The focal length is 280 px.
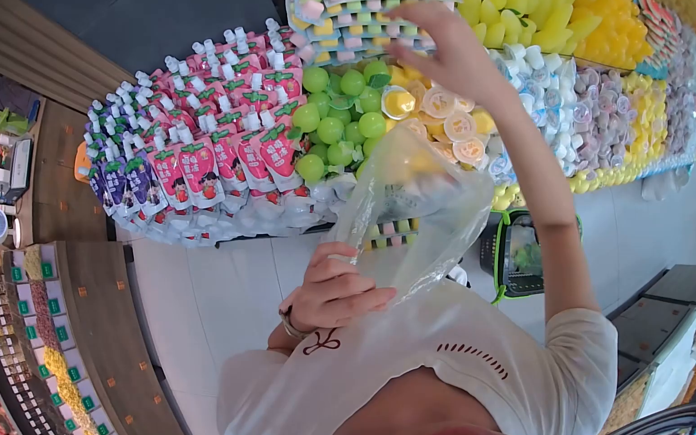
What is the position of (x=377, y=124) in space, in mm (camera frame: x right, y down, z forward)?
(48, -150, 426)

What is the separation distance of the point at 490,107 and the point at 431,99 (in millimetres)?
209

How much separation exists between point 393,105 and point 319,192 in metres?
0.194

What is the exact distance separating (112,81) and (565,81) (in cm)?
94.0

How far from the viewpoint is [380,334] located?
26.3 cm

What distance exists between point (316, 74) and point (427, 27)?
251 millimetres

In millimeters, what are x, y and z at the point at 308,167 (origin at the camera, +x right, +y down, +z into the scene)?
(-64, -82, 445)

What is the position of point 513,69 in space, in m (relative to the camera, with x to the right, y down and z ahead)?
(0.289, -0.250, 0.364)

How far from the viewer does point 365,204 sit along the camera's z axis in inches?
10.66

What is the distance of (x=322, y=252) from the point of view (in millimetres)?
259

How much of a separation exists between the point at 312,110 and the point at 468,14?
323 millimetres

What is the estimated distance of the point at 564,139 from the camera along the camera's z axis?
0.450 m

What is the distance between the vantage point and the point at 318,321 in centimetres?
24.5

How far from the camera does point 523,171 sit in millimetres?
263

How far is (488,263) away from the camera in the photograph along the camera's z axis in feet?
3.918

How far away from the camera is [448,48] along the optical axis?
0.654ft

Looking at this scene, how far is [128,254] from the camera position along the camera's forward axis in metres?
1.494
